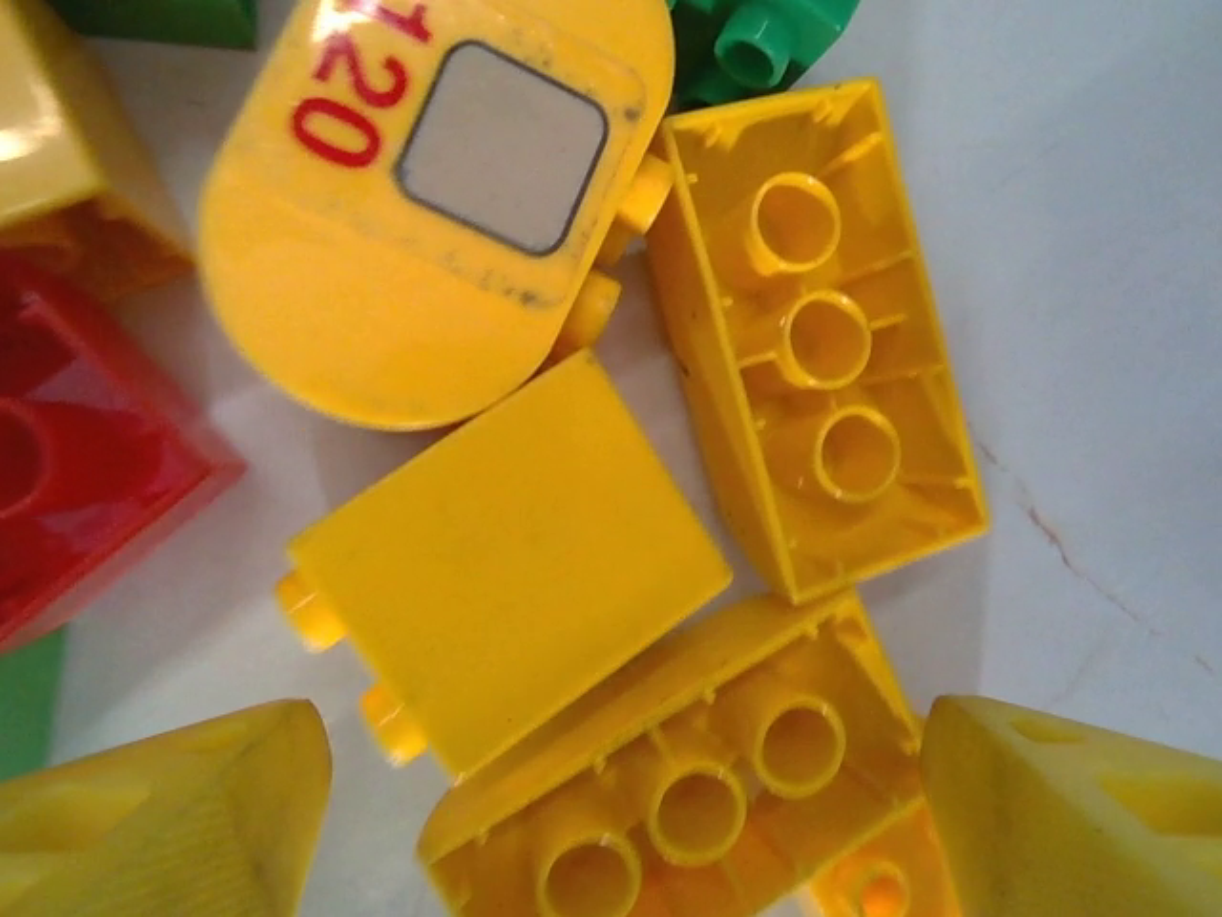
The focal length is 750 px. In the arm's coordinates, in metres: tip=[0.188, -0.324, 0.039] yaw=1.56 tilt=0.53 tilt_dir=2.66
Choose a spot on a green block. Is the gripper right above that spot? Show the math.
Green block: pixel (218, 29)
Where the gripper would land: (624, 737)
Error right in the image ≈ -0.050 m
Error up in the image ≈ 0.092 m
Image right, in the arm's axes = (cos(yaw), sin(yaw)) = (cos(1.56), sin(1.56)) = (0.011, 1.000)
Image up, in the arm's axes = (-sin(yaw), cos(yaw)) = (-1.000, 0.011)
Move = error right · image right + error up · image up = -0.050 · (0.011, 1.000) + 0.092 · (-1.000, 0.011) = (-0.093, -0.049) m
Goal = tip + move = (0.188, -0.324) + (-0.093, -0.049) = (0.095, -0.373) m
Distance to move = √((-0.093)² + (-0.049)²) = 0.105 m
Lined up (within 0.02 m)? 0.105 ≥ 0.02, so no
